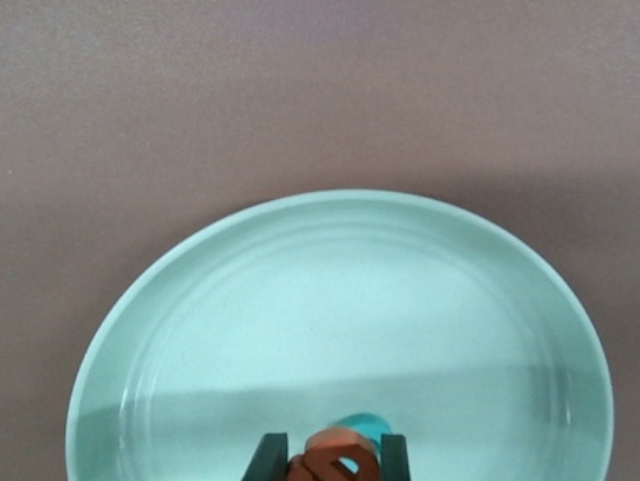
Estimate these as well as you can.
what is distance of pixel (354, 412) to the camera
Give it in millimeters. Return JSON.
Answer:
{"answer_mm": 210}
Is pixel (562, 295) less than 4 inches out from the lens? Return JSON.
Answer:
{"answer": false}
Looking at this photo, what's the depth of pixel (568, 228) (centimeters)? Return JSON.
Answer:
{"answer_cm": 20.3}
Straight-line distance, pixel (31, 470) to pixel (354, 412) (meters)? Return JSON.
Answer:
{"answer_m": 0.134}
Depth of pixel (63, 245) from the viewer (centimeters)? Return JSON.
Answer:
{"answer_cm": 20.5}
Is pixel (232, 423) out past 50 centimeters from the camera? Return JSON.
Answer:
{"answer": false}
